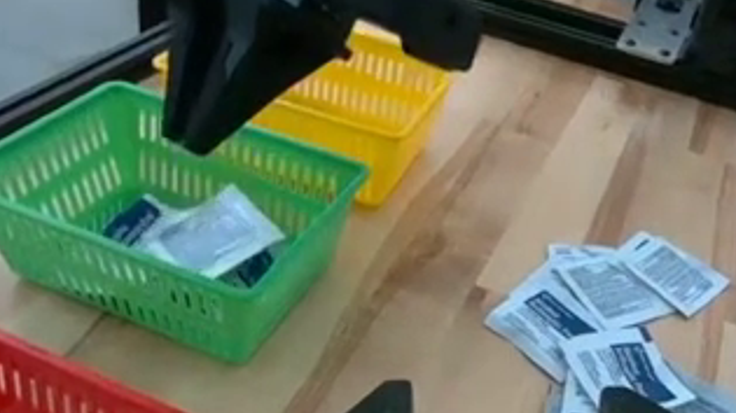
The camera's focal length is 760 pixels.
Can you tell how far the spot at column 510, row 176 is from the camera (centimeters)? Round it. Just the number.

49

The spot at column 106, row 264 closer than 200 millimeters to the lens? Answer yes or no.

no

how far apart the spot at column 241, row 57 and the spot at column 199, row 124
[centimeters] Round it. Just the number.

3

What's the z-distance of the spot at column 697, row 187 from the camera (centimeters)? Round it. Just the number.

50

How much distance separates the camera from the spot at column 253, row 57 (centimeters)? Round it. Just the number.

32

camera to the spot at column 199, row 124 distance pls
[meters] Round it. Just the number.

0.33

